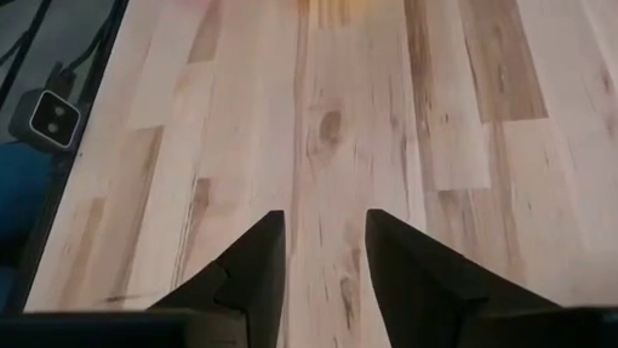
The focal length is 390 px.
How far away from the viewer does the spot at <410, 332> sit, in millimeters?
78 millimeters, roughly.

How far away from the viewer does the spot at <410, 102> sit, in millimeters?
310 millimeters, roughly.

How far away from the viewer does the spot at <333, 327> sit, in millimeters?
255 millimeters, roughly.

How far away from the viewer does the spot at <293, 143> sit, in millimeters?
320 millimeters, roughly.

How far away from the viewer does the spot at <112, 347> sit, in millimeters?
35 millimeters, roughly.

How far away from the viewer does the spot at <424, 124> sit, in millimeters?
299 millimeters, roughly.

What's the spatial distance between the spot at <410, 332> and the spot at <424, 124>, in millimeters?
Approximately 241 millimeters.

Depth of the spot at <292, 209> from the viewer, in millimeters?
It's about 295 millimeters away.

